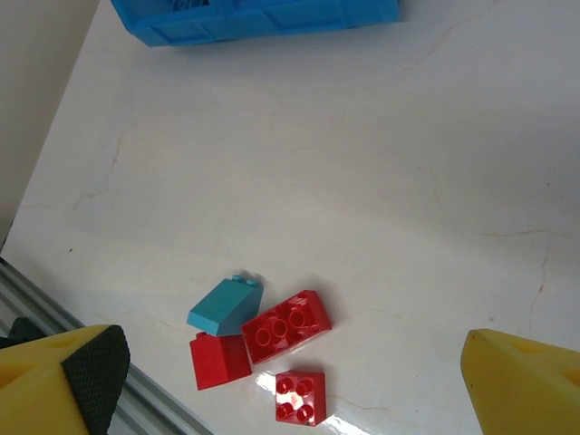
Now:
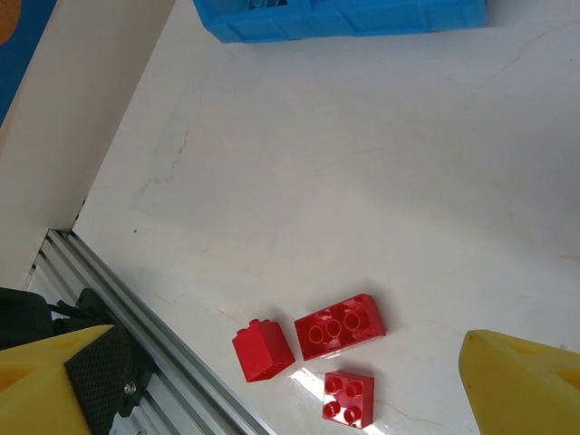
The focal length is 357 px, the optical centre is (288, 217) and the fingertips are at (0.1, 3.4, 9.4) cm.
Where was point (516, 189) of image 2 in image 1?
[441, 176]
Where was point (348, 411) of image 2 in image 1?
[300, 411]
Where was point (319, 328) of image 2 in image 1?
[266, 330]
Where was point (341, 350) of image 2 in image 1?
[288, 349]
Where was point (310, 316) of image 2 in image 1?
[256, 319]
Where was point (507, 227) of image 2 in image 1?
[436, 212]
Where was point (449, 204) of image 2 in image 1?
[380, 194]
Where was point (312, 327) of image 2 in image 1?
[259, 330]
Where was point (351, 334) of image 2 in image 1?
[297, 332]
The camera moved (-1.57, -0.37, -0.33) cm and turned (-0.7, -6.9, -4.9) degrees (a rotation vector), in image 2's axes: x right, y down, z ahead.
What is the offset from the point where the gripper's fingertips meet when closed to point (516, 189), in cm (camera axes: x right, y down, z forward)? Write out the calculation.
Match in image 1: (441, 176)
Lens distortion: small, but the parallax is too slight for a reliable depth
Estimated depth ~ 24.1 cm
Right of the camera ~ 15.6 cm
Down from the camera ~ -1.9 cm
Offset = (right, down, depth) - fingertips = (15.6, -1.9, 24.1) - (0.1, 3.4, 9.4) = (15.5, -5.3, 14.7) cm
Between the fingers? no
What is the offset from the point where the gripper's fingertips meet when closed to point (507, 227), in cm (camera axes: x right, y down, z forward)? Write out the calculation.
Match in image 1: (436, 212)
Lens distortion: small, but the parallax is too slight for a reliable depth
Estimated depth ~ 23.8 cm
Right of the camera ~ 14.8 cm
Down from the camera ~ 0.7 cm
Offset = (right, down, depth) - fingertips = (14.8, 0.7, 23.8) - (0.1, 3.4, 9.4) = (14.7, -2.7, 14.4) cm
Between the fingers? no
